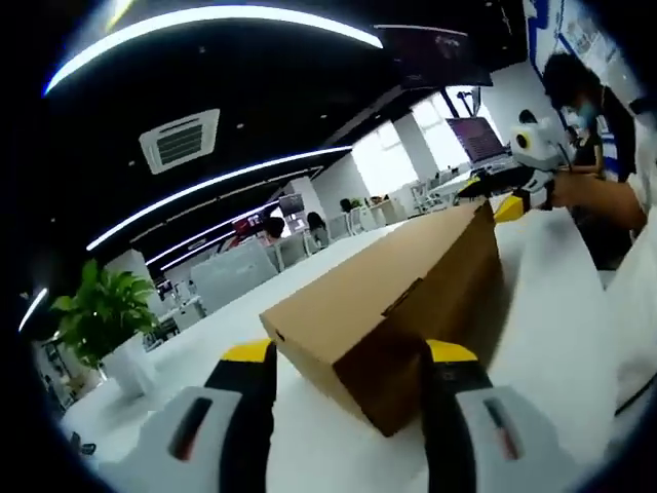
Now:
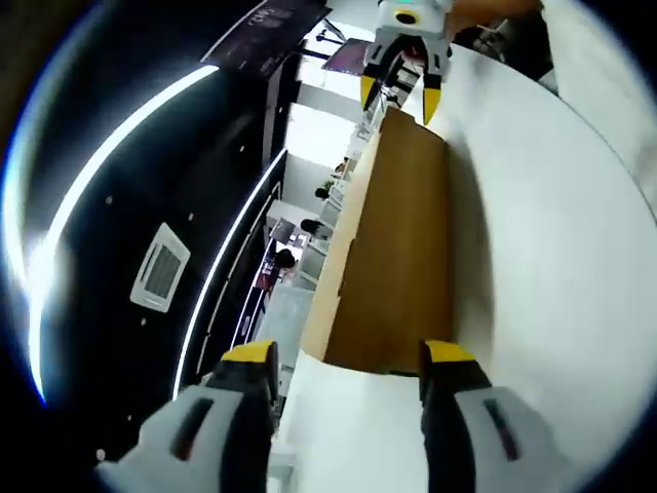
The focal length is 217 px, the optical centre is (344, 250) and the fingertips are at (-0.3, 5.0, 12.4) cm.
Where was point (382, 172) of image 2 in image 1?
[457, 248]
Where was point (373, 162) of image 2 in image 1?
[455, 237]
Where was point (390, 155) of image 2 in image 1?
[468, 240]
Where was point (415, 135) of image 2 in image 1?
[489, 235]
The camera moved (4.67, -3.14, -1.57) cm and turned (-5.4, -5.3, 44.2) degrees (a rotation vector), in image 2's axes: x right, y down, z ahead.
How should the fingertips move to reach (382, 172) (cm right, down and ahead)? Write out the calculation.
In image 1: (457, 248)
Lens distortion: too large to triangulate
Depth ≈ 18.0 cm
Right of the camera ≈ 3.3 cm
Down from the camera ≈ -6.8 cm
From the fingertips = (right, down, depth) − fingertips = (3.3, -6.8, 18.0) − (-0.3, 5.0, 12.4) = (3.6, -11.8, 5.6) cm
Between the fingers? no
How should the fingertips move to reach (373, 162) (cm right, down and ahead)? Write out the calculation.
In image 1: (455, 237)
Lens distortion: too large to triangulate
Depth ≈ 18.1 cm
Right of the camera ≈ 2.5 cm
Down from the camera ≈ -7.8 cm
From the fingertips = (right, down, depth) − fingertips = (2.5, -7.8, 18.1) − (-0.3, 5.0, 12.4) = (2.8, -12.8, 5.7) cm
Between the fingers? no
